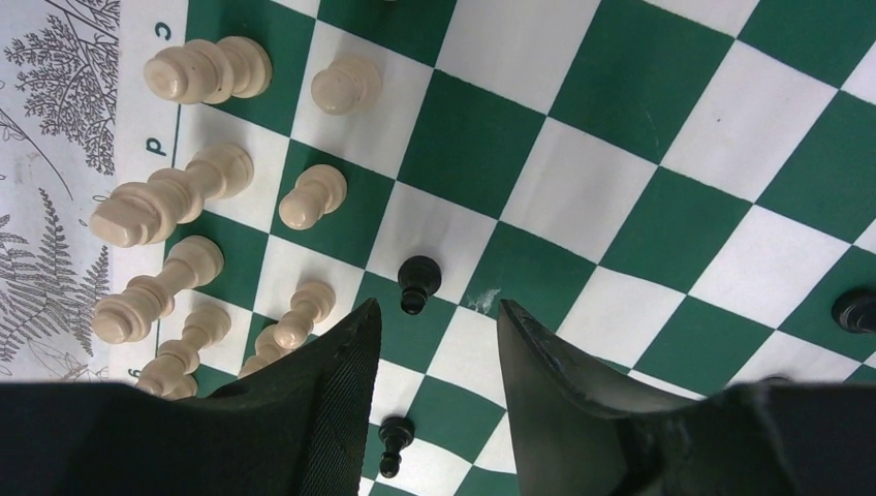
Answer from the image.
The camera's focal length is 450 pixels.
From this photo, how wide is the black pawn at [416, 281] (cm)?
1.3 cm
How far back from the lens is the black pawn at [416, 281] (cm)?
15.5 cm
what depth is the board at [579, 186] at
(Unit: cm)
14.4 cm
Kindly provide the distance between the cream pawns at [312, 196] and the board at [579, 186]. (Unit: cm)
8.3 cm
